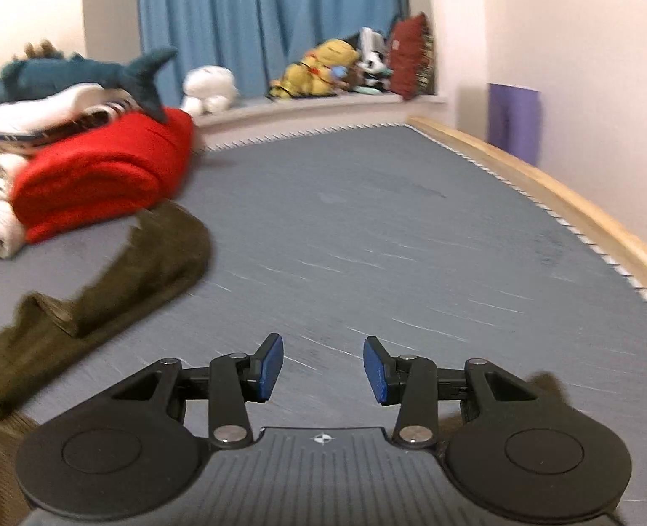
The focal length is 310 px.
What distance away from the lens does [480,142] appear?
2.640ft

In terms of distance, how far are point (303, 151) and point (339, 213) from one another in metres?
0.484

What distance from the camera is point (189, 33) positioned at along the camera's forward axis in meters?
1.377

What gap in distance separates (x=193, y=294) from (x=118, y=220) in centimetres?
53.8

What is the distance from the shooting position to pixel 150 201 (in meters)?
0.747

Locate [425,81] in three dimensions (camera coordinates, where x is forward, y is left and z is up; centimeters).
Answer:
(106.7, -41.1, 73.7)

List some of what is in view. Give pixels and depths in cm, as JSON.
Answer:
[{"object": "grey quilted mattress", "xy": [411, 247], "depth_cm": 47.4}]

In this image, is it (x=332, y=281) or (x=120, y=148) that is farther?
(x=120, y=148)

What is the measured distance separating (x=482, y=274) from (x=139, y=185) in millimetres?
800

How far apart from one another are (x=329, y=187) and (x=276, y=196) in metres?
0.125

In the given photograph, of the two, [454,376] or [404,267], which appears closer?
[454,376]

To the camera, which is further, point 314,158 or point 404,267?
point 314,158

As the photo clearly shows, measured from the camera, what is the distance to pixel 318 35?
1485 millimetres

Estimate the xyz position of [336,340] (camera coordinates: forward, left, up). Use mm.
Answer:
(333, -14, -85)

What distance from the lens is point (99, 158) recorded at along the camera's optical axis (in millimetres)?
632

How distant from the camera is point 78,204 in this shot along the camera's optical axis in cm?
70.4

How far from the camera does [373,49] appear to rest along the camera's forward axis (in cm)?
128.8

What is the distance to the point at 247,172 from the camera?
2.937 feet
